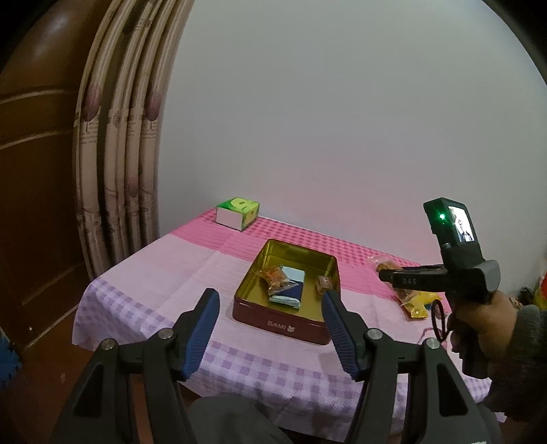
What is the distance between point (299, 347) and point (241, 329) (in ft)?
0.318

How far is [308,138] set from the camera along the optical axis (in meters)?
0.637

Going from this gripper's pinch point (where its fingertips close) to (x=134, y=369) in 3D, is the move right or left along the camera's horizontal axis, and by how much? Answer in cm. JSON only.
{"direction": "left", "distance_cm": 5.3}

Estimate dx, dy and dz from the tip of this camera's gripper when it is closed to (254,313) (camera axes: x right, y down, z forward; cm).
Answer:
(-2.3, 8.7, 17.9)

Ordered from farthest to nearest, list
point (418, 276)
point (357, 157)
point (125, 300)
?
point (357, 157), point (125, 300), point (418, 276)

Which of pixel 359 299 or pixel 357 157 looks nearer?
pixel 359 299

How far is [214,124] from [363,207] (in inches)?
24.55

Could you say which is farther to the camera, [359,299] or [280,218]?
[280,218]

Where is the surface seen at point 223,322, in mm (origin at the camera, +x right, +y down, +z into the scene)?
(-77, 144, 317)

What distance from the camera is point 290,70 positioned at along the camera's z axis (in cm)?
55.6

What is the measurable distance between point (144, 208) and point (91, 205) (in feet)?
0.983

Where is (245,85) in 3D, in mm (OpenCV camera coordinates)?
(-87, -538, 615)

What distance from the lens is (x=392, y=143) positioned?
561 mm

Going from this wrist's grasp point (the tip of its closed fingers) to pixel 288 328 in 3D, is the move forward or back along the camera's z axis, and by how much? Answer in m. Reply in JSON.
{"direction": "forward", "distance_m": 0.178}

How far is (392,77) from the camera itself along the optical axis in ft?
1.523

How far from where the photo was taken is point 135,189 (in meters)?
0.772

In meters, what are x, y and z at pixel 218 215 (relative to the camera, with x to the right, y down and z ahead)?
(-0.160, -0.061, 0.639)

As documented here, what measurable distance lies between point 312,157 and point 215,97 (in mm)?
443

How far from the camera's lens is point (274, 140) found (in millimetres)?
671

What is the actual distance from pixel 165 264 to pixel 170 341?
39.5 cm

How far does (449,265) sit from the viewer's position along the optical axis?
6.63 inches

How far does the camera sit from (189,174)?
2.665ft

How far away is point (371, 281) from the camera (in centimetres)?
51.4

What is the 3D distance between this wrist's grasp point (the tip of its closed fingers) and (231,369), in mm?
192

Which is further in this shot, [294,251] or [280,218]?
[280,218]

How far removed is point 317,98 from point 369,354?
0.720m

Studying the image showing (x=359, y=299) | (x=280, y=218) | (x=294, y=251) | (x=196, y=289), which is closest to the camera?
(x=196, y=289)
